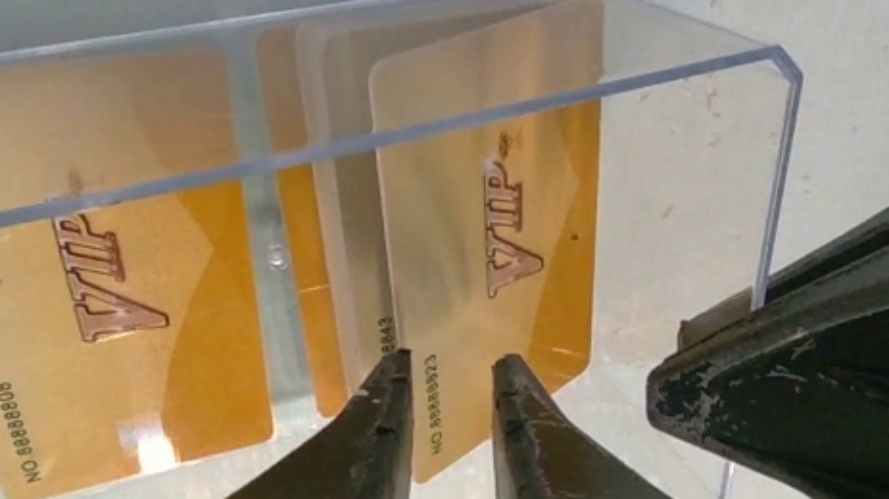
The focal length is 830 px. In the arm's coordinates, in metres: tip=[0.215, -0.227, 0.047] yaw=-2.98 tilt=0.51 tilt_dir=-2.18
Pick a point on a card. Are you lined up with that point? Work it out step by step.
Card: at (490, 189)
Spot straight below the gripper: (436, 346)
Gap right in the picture ~ 0.013 m
Gap up in the picture ~ 0.029 m
Picture right, in the arm's axes = (cos(yaw), sin(yaw)) = (cos(-2.98), sin(-2.98)) = (-0.987, -0.161)
Picture up, in the arm's axes = (-sin(yaw), cos(yaw)) = (0.161, -0.987)
Move = gap right * picture right + gap up * picture up = 0.013 * (-0.987, -0.161) + 0.029 * (0.161, -0.987) = (-0.008, -0.031) m
Target = tip + move = (0.215, -0.227) + (-0.008, -0.031) = (0.207, -0.258) m
Length of the move = sqrt((-0.008)**2 + (-0.031)**2) = 0.032 m
Lined up (within 0.02 m)? 0.032 >= 0.02, so no
